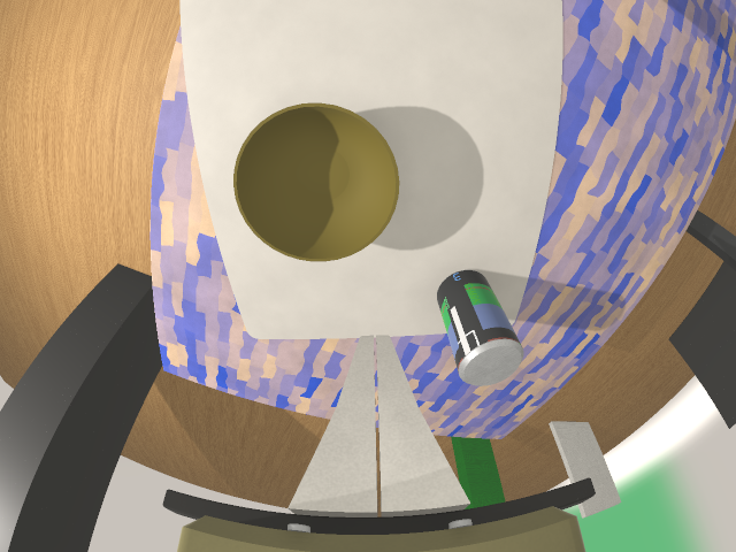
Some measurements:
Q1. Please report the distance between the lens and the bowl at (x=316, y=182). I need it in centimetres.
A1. 29

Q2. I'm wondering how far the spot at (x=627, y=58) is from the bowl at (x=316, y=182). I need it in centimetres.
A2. 38

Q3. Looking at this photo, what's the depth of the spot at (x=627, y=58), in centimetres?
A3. 20

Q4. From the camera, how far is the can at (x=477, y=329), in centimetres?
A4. 27

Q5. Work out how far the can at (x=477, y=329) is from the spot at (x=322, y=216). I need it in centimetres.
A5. 18

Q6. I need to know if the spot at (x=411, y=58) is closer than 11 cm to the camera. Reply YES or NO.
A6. NO

